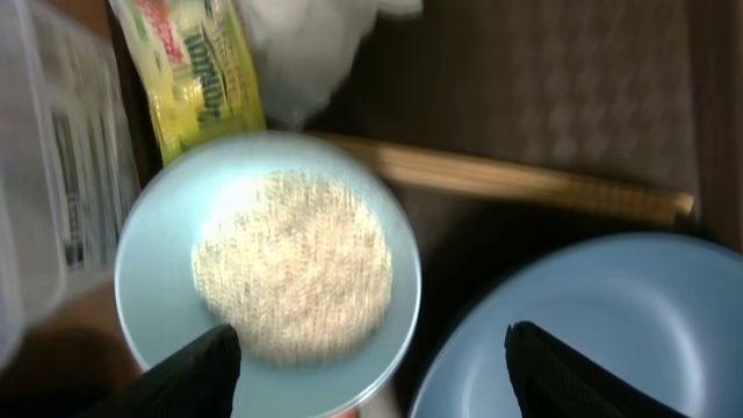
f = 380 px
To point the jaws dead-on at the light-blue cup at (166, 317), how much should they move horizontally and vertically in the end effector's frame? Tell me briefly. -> It's 9.2 centimeters left and 4.4 centimeters down.
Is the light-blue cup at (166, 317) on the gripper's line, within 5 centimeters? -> No.
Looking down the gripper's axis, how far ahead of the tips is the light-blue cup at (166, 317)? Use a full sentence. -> For the fingertips to be even with the light-blue cup at (166, 317), the arm must advance 5.7 centimeters.
